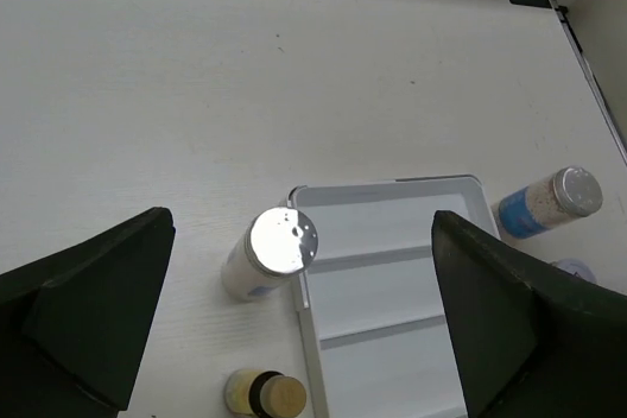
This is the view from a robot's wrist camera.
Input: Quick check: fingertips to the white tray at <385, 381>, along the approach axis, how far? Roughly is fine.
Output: 6cm.
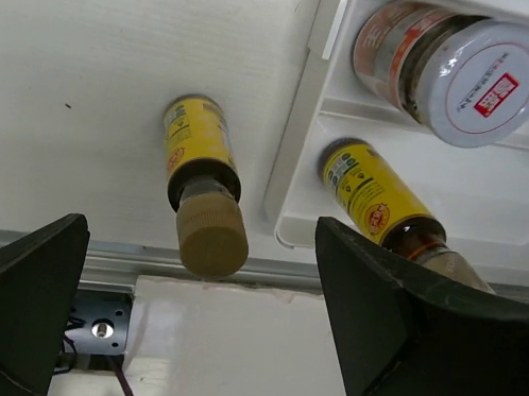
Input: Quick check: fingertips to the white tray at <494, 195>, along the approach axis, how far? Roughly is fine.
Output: 13cm.
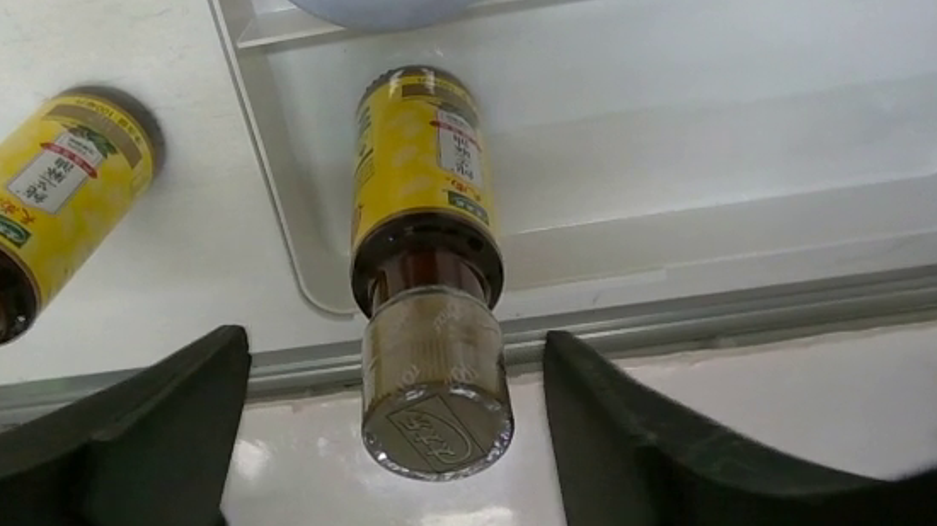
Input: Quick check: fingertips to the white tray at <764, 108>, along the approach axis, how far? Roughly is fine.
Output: 12cm.
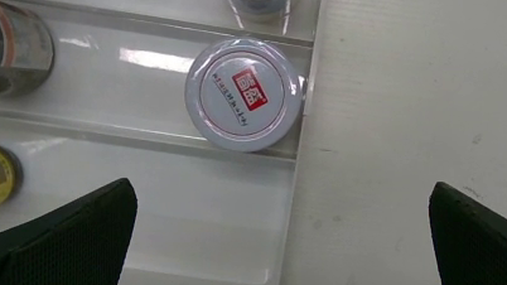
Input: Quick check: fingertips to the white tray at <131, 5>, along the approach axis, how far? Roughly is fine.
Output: 21cm.
